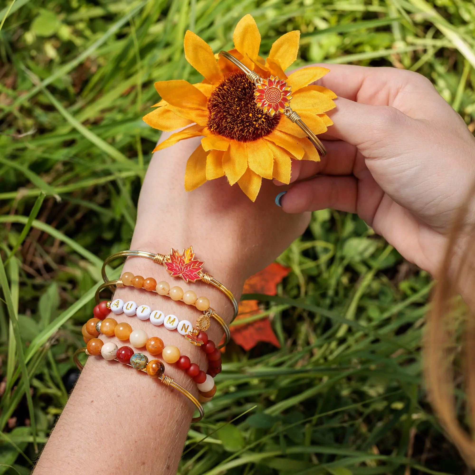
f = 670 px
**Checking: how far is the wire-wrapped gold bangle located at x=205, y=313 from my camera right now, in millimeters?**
Somewhere near 305 millimeters.

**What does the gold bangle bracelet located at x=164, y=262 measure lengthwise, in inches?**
2.5 inches end to end.

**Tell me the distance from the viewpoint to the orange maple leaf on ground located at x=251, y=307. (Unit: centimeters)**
It's about 41.7 centimeters away.

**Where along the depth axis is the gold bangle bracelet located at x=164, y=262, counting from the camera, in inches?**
The camera is 12.1 inches from the gold bangle bracelet located at x=164, y=262.

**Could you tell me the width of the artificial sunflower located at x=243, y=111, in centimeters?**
Best guess: 8.1 centimeters.

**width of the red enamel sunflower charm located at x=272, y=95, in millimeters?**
I'd say 16 millimeters.

